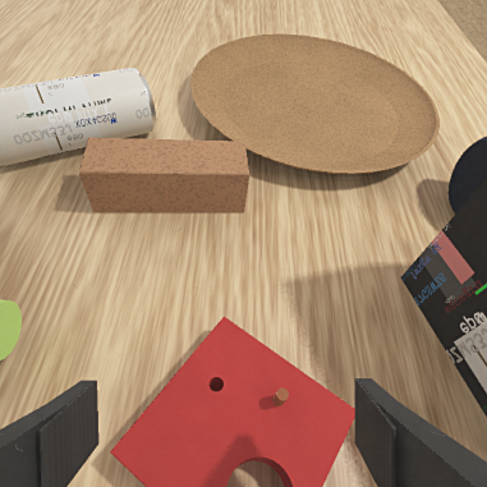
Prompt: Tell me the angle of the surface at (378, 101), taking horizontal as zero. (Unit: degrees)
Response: 1 deg.

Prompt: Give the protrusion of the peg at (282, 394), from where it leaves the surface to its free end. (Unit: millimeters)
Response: 12 millimeters.

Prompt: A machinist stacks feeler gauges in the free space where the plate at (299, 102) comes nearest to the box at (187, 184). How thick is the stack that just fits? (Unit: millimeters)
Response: 15 millimeters.

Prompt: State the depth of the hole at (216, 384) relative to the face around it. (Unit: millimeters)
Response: 10 millimeters.

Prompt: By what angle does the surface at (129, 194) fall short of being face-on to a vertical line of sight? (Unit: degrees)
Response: 90 deg.

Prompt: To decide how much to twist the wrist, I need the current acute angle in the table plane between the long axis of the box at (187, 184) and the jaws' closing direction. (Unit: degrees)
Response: 5 deg.

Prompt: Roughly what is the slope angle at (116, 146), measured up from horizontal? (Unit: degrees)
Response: 0 deg.

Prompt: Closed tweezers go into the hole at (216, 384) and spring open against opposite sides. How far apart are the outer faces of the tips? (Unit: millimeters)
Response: 8 millimeters.

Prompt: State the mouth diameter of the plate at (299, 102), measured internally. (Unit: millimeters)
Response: 247 millimeters.

